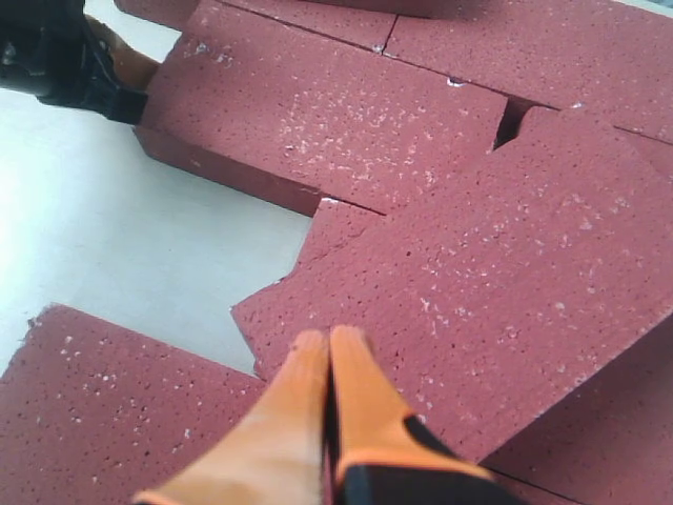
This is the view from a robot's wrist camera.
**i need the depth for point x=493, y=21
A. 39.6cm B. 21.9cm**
A. 39.6cm

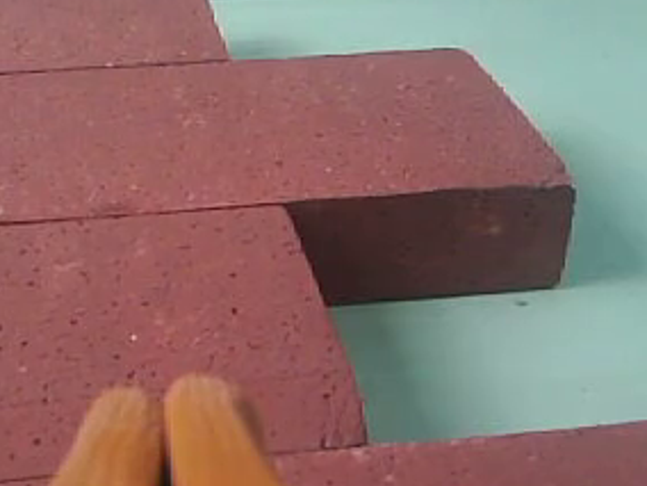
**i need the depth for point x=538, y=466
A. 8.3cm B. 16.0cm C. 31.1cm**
C. 31.1cm

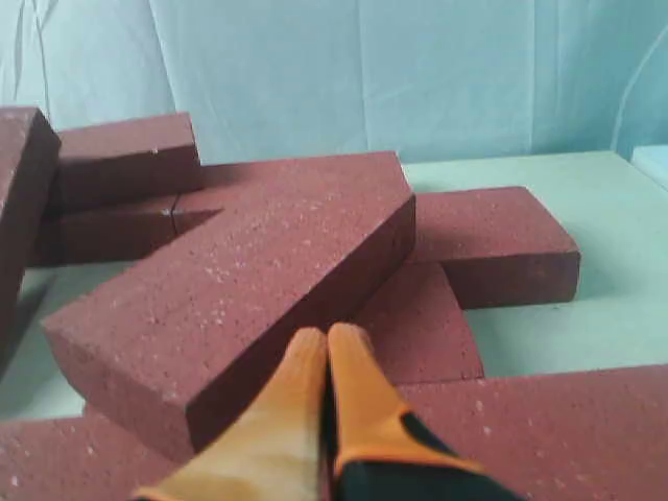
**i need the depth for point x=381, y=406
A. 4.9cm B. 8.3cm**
B. 8.3cm

